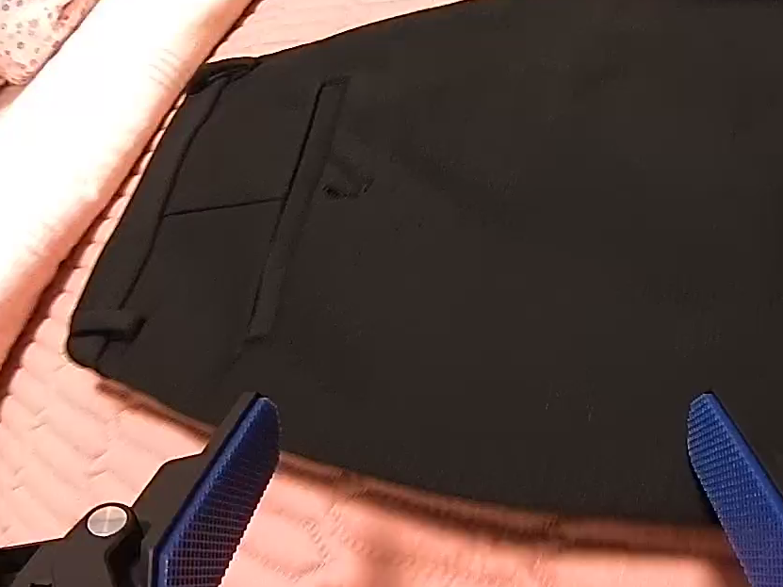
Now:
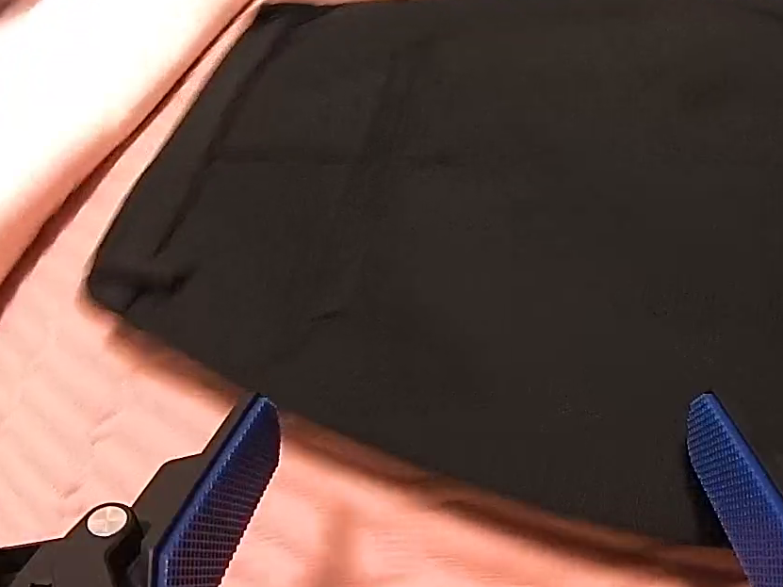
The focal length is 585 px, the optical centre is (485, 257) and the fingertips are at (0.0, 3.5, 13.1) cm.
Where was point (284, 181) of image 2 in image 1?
[220, 225]
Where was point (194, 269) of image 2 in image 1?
[147, 314]
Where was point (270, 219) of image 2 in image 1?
[209, 260]
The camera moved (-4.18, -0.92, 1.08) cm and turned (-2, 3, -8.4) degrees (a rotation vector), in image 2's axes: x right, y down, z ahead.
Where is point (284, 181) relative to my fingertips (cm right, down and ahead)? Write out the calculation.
In image 1: (220, 225)
Lens distortion: too large to triangulate
Depth by eye ≈ 20.9 cm
Right of the camera ≈ -7.5 cm
Down from the camera ≈ -2.8 cm
Offset = (right, down, depth) - fingertips = (-7.5, -2.8, 20.9) - (0.0, 3.5, 13.1) = (-7.5, -6.3, 7.8) cm
Would the fingertips close on that exact spot? no
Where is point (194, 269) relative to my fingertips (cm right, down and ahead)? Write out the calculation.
In image 1: (147, 314)
Lens distortion: too large to triangulate
Depth by eye ≈ 19.1 cm
Right of the camera ≈ -10.4 cm
Down from the camera ≈ 0.4 cm
Offset = (right, down, depth) - fingertips = (-10.4, 0.4, 19.1) - (0.0, 3.5, 13.1) = (-10.4, -3.1, 6.0) cm
Would the fingertips close on that exact spot? no
